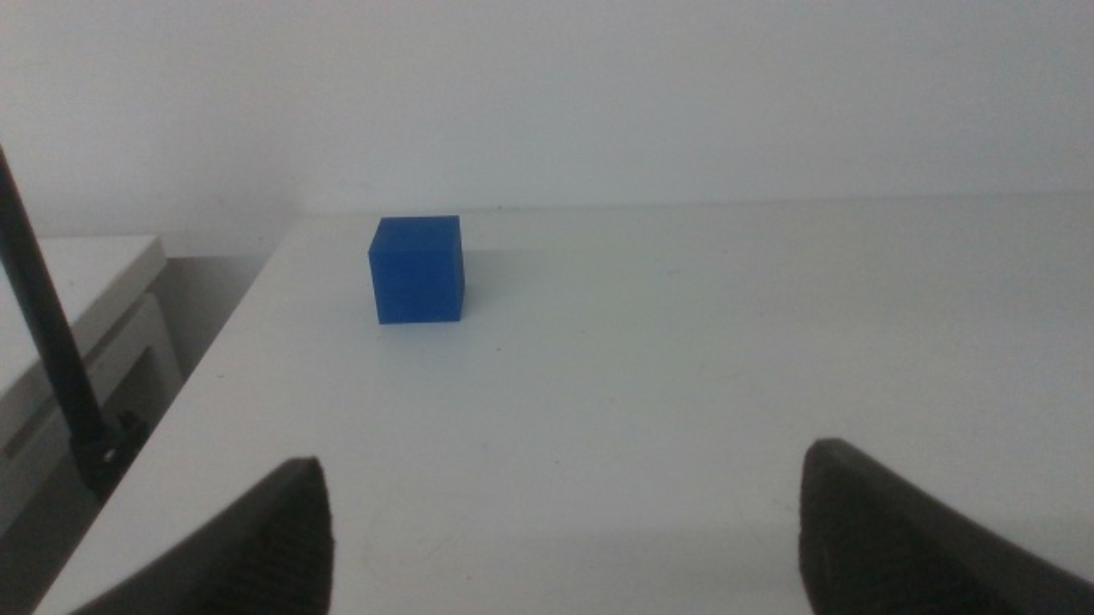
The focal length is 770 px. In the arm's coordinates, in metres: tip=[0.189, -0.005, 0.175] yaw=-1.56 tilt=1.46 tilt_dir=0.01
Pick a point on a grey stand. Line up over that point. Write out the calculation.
Grey stand: pixel (69, 359)
Going straight down, the gripper lands: below the picture
Gap right in the picture ≈ -0.288 m
Gap up in the picture ≈ 0.302 m
Picture right, in the arm's axes = (cos(yaw), sin(yaw)) = (cos(-1.56), sin(-1.56)) = (0.011, -1.000)
Picture up, in the arm's axes = (-sin(yaw), cos(yaw)) = (1.000, 0.011)
Move = gap right × picture right + gap up × picture up = -0.288 × (0.011, -1.000) + 0.302 × (1.000, 0.011) = (0.299, 0.291) m
Target = tip + move = (0.189, -0.005) + (0.299, 0.291) = (0.488, 0.286) m
Distance to move = √(0.299² + 0.291²) = 0.417 m
Lined up before the move (within 0.02 m)? 0.417 ≥ 0.02, so no
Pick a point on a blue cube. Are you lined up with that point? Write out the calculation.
Blue cube: pixel (417, 269)
Going straight down, the gripper lands: below the picture
Gap right in the picture ≈ -0.085 m
Gap up in the picture ≈ 0.339 m
Picture right, in the arm's axes = (cos(yaw), sin(yaw)) = (cos(-1.56), sin(-1.56)) = (0.011, -1.000)
Picture up, in the arm's axes = (-sin(yaw), cos(yaw)) = (1.000, 0.011)
Move = gap right × picture right + gap up × picture up = -0.085 × (0.011, -1.000) + 0.339 × (1.000, 0.011) = (0.338, 0.089) m
Target = tip + move = (0.189, -0.005) + (0.338, 0.089) = (0.527, 0.084) m
Distance to move = √(0.338² + 0.089²) = 0.350 m
Lined up (within 0.02 m)? 0.350 ≥ 0.02, so no
